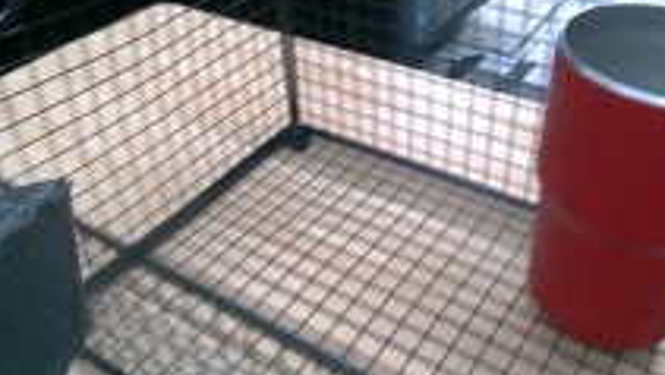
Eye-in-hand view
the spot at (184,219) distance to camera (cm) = 39
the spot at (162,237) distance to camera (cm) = 38
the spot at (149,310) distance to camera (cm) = 34
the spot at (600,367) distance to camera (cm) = 30
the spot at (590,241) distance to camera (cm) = 26
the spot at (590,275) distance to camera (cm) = 27
